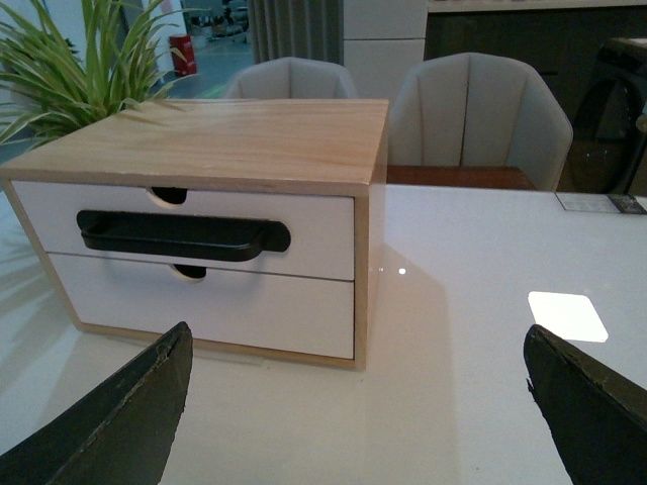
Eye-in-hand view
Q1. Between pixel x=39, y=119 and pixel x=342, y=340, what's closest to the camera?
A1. pixel x=342, y=340

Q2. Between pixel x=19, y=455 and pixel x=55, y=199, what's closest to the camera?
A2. pixel x=19, y=455

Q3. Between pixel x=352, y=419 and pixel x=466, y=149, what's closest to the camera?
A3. pixel x=352, y=419

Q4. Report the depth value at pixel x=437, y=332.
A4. 47.2cm

